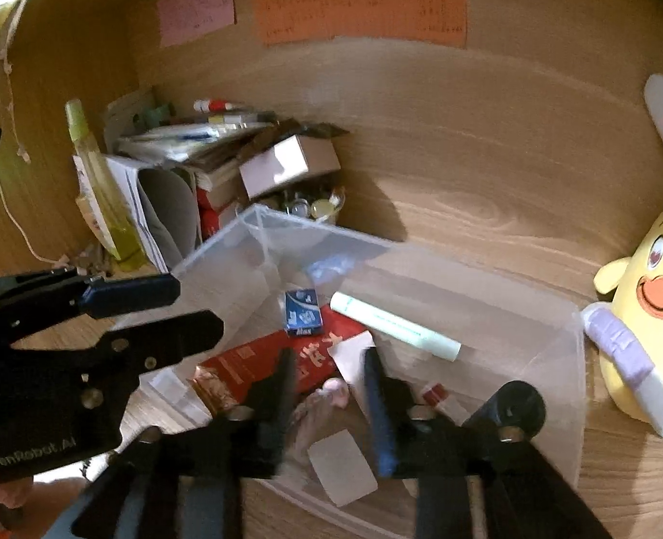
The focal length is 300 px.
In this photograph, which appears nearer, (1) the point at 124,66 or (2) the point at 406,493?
(2) the point at 406,493

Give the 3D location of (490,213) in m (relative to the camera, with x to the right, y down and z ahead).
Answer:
(0.154, -0.056, 0.256)

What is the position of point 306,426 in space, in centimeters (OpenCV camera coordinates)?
(-1.5, 9.8, 16.8)

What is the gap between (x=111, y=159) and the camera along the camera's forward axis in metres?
0.23

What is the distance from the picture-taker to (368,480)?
119mm

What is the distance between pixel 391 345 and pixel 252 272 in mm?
130

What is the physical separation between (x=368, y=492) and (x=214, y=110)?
390mm

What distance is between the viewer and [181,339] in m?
0.11

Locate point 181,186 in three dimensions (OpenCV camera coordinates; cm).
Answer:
(-14.3, -8.1, 25.2)

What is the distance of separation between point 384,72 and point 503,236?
19.3cm

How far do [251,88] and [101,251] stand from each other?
297 mm

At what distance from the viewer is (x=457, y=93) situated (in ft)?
0.68

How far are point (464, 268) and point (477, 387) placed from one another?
3.55 inches

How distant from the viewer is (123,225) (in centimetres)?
28.1

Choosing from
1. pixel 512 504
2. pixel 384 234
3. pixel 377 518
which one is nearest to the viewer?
pixel 512 504

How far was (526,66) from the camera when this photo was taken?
15.9 cm

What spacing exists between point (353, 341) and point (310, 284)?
0.244 ft

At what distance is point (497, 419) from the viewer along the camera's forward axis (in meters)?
0.09

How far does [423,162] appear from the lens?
0.855 ft

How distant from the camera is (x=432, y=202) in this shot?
28.1 cm

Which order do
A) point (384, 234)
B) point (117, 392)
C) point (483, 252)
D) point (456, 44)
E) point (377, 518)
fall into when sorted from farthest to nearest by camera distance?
point (384, 234)
point (483, 252)
point (456, 44)
point (377, 518)
point (117, 392)
